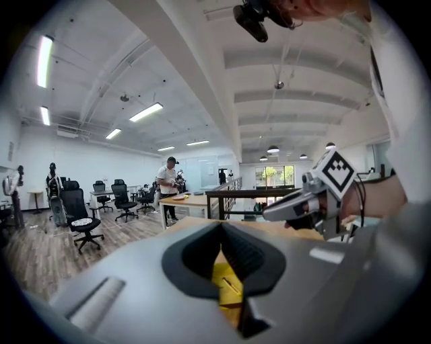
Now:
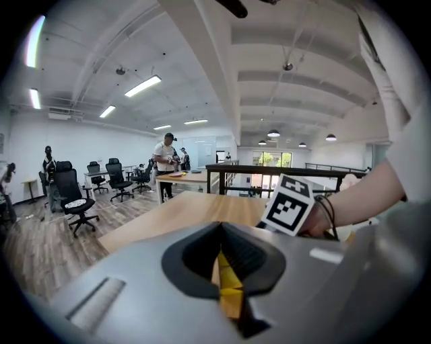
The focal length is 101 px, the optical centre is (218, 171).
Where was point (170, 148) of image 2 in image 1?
[172, 171]
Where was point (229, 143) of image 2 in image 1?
[231, 161]
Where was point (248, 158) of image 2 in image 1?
[251, 174]
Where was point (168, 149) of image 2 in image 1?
[171, 172]
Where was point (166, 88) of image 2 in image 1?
[167, 113]
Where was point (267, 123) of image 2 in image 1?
[267, 139]
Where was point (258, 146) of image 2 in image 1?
[260, 162]
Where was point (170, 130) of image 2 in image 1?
[173, 152]
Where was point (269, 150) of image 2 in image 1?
[271, 165]
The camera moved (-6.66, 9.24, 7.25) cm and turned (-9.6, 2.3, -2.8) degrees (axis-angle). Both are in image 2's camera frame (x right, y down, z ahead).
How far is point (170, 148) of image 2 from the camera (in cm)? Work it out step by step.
Match in image 1: (172, 171)
Lens distortion: small
Without the rotation = (172, 171) rotated by (9.6, -2.3, 2.8) degrees = (167, 151)
Shift in x = 167 - 170 = -3 px, too small to triangulate
Estimated depth: about 210.4 cm
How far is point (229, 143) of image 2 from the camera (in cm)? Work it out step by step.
Match in image 1: (231, 161)
Lens distortion: small
Without the rotation = (231, 161) rotated by (9.6, -2.3, 2.8) degrees = (228, 144)
Shift in x = 228 - 229 = -1 px, too small to triangulate
Estimated depth: about 541.2 cm
